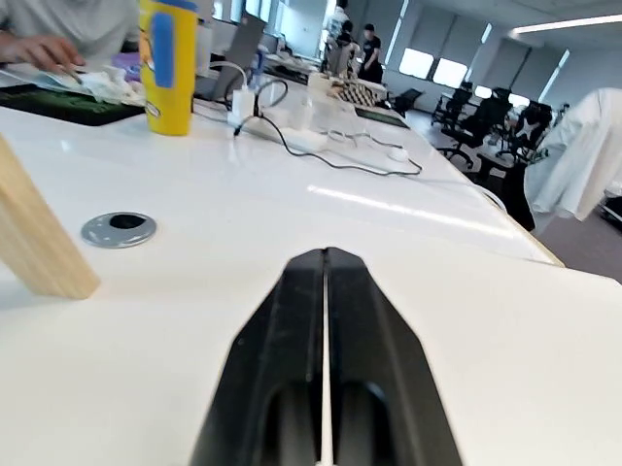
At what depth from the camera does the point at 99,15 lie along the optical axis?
0.966 metres

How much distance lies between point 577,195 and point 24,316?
1.913 metres

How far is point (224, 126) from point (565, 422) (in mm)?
717

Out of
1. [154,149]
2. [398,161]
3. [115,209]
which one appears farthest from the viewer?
[398,161]

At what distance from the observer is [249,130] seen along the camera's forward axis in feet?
2.183

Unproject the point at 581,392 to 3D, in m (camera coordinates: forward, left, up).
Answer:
(0.237, -0.215, -0.119)

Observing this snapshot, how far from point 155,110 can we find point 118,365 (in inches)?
18.89

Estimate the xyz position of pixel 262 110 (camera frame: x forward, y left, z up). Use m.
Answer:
(0.690, 0.126, 0.319)

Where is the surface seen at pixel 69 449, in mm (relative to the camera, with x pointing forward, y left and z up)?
(135, 115, -95)

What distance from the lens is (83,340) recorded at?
0.594 ft

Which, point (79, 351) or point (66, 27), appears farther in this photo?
point (66, 27)

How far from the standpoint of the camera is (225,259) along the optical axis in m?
0.277

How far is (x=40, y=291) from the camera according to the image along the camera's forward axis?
0.199 metres

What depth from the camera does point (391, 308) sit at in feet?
0.223

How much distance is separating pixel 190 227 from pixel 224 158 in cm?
23.3

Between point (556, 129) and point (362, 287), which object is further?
point (556, 129)

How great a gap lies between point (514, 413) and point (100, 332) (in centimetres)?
28.5

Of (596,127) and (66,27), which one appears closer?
(66,27)

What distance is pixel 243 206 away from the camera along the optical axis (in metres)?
0.371

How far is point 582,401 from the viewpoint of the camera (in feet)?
0.751

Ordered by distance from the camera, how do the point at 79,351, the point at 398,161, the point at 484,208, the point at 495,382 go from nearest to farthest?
the point at 79,351 < the point at 495,382 < the point at 484,208 < the point at 398,161

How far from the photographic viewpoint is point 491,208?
0.597m

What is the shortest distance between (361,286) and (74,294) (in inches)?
8.70
